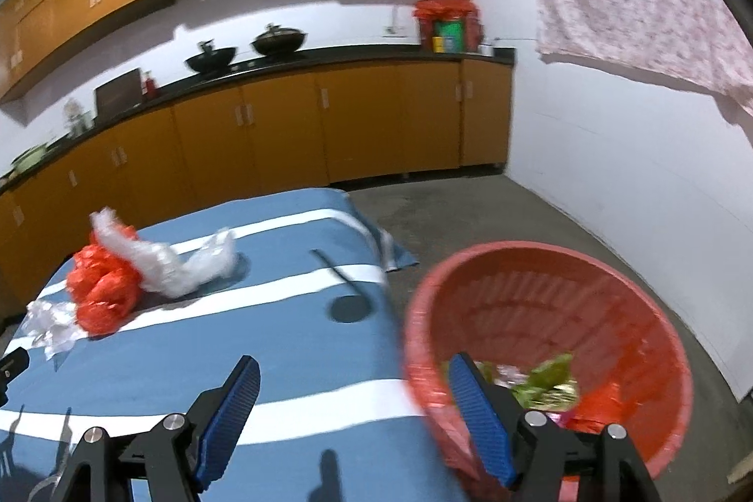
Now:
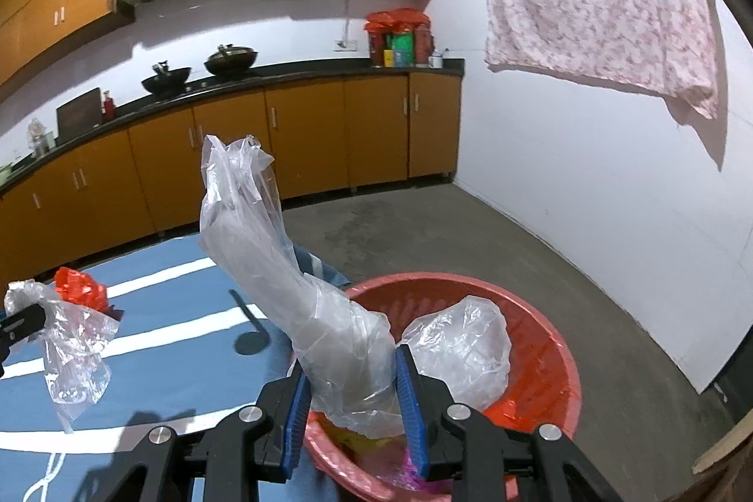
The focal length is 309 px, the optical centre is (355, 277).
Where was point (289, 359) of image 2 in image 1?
[402, 327]
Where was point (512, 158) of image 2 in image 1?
[565, 150]
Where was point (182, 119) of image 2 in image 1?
[229, 97]
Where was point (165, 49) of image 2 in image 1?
[208, 31]
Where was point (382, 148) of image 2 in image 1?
[434, 134]
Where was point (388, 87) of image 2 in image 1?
[441, 73]
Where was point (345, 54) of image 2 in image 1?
[394, 40]
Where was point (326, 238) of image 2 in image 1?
[379, 222]
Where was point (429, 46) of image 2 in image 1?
[478, 35]
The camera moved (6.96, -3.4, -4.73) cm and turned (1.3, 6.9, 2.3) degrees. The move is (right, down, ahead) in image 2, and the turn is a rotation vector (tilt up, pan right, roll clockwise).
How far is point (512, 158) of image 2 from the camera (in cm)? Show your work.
Same point in image 1: (565, 150)
Lens distortion: too large to triangulate
Depth by eye ≈ 141.0 cm
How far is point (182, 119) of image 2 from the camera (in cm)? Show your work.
Same point in image 1: (229, 97)
Lens distortion: too large to triangulate
Depth by eye ≈ 122.0 cm
